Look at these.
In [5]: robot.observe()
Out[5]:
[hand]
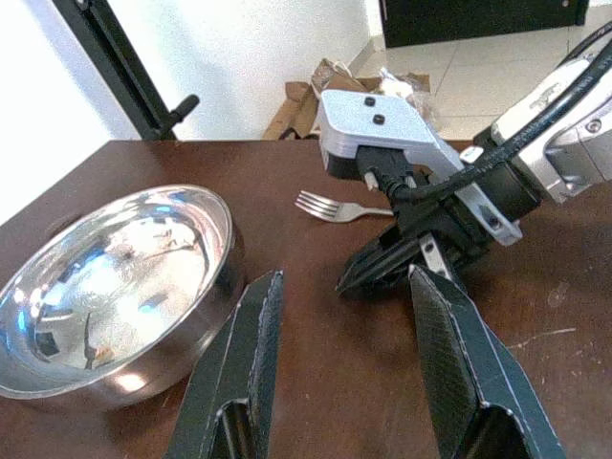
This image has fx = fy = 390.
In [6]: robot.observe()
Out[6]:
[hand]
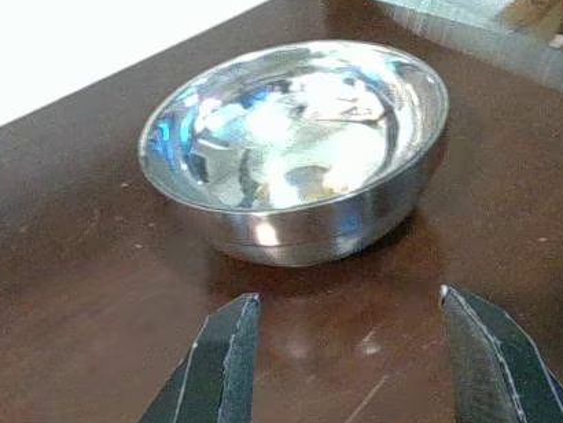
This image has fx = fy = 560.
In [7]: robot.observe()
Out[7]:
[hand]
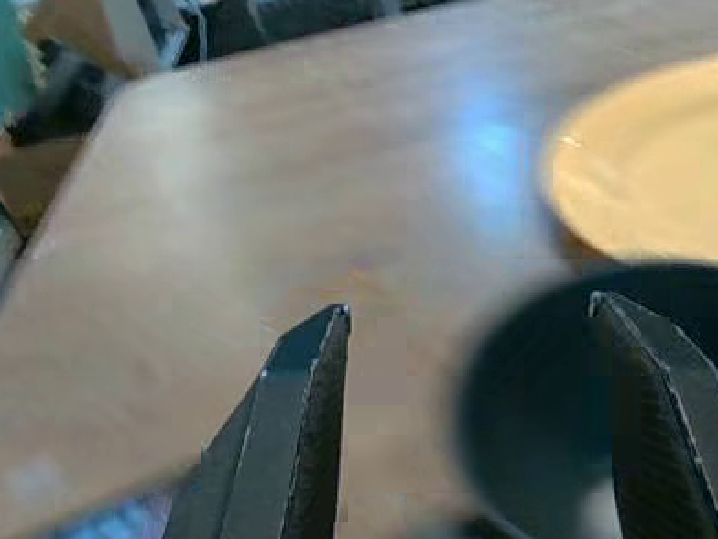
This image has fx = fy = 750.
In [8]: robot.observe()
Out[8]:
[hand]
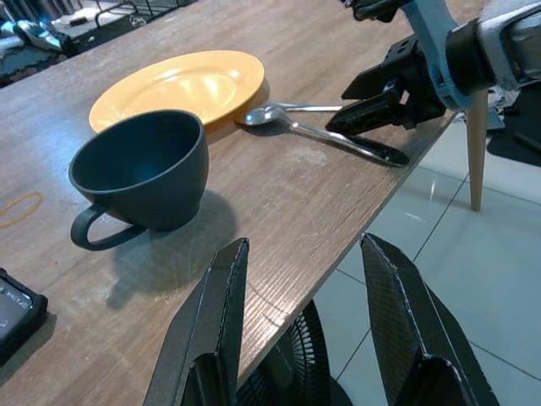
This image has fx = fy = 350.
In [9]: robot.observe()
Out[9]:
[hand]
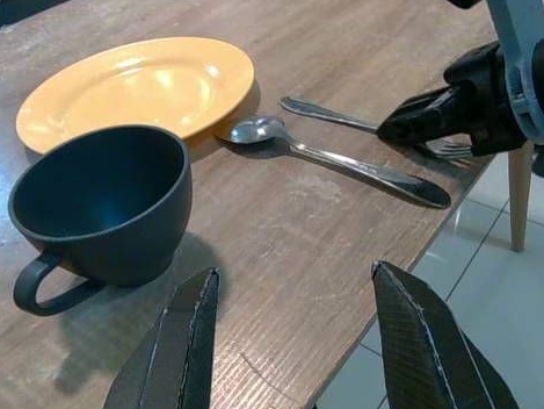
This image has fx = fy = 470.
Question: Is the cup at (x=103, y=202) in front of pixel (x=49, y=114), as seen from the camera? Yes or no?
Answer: Yes

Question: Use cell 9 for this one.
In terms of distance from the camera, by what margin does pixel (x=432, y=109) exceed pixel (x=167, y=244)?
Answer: Depth difference is 5.1 centimetres.

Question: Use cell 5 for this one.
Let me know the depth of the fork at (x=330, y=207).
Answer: 34.2 centimetres.

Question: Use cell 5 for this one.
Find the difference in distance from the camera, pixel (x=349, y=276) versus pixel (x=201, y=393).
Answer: Pixel (x=349, y=276) sits 18.6 centimetres further back.

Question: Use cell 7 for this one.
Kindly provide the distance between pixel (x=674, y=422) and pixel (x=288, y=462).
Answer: Roughly 4.0 centimetres.

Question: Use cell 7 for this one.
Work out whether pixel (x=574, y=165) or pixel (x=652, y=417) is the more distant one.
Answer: The farther one is pixel (x=574, y=165).

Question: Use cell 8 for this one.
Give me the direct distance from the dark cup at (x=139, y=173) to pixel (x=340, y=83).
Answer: Roughly 23.8 centimetres.

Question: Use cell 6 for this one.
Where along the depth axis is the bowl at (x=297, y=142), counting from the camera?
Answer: Close to 34.1 centimetres.

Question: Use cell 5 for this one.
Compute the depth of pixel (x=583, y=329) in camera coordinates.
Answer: About 20.8 centimetres.

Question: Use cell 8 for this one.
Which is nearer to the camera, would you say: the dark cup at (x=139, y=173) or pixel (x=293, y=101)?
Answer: The dark cup at (x=139, y=173) is nearer.

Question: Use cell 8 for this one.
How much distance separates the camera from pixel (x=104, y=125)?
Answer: It's 37.3 centimetres away.

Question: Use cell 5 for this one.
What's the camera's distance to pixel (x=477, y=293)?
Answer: It's 23.9 centimetres away.

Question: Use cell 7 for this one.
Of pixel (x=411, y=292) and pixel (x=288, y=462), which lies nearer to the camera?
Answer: Pixel (x=288, y=462), I think.

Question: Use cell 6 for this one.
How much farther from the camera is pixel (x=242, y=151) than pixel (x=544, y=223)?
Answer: 5.4 centimetres, approximately.

